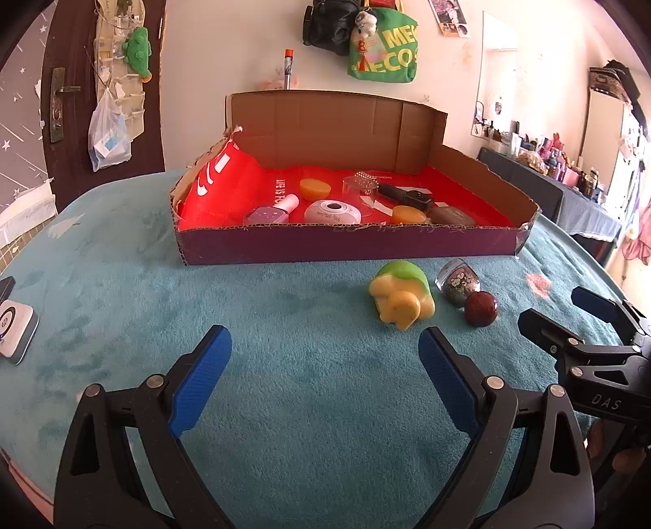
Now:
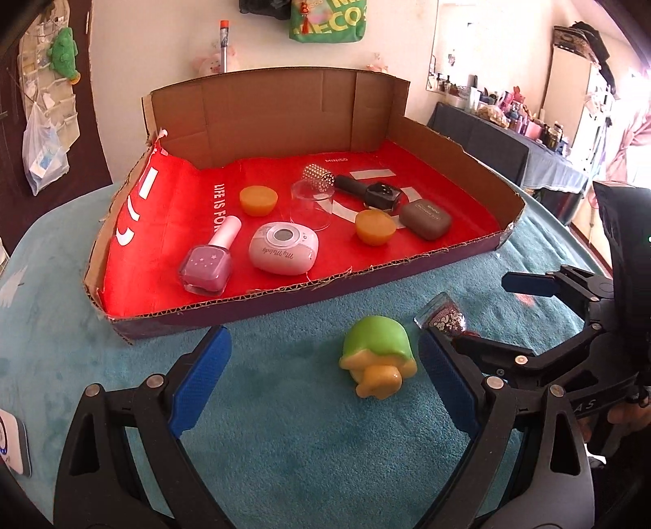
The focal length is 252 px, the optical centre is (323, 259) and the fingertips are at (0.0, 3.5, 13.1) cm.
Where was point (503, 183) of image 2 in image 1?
[519, 192]
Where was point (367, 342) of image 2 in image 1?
[393, 270]
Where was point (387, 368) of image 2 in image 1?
[408, 293]
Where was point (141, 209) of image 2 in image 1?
[215, 178]
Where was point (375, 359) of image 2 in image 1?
[399, 284]
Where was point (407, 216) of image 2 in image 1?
[437, 215]
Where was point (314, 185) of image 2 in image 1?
[361, 187]
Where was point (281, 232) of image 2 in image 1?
[332, 205]
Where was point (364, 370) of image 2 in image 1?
[388, 296]
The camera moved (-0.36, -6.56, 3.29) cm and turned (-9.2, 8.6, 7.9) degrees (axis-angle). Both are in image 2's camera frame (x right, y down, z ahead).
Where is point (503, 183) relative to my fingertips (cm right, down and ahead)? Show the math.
In image 1: (519, 192)
Lens distortion: too large to triangulate
Estimated depth: about 20.3 cm
Right of the camera: about 18.6 cm
Down from the camera: about -7.9 cm
From the fingertips = (right, down, depth) - fingertips = (18.6, -7.9, 20.3) - (0.0, 3.5, 13.1) = (18.6, -11.4, 7.2) cm
Between the fingers? no
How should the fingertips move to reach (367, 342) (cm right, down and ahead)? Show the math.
In image 1: (393, 270)
Lens distortion: small
Without the rotation = (393, 270) rotated by (9.2, -8.6, -7.9) degrees = (352, 223)
Parallax in y = 223 - 342 = -119 px
Pixels from centre = 223 - 259 = -36 px
Depth = (focal length * move down - pixels from centre * move ahead) / parallax = (252 * (-6.56) - (-36) * 3.29) / (-119) = (-1653.12 - (-118.44)) / (-119) = -1534.68 / (-119) = 12.9 cm
Right of the camera: about 2.4 cm
Down from the camera: about 4.5 cm
From the fingertips = (right, down, depth) - fingertips = (2.4, 4.5, 12.9) - (0.0, 3.5, 13.1) = (2.4, 1.0, -0.2) cm
Between the fingers? maybe
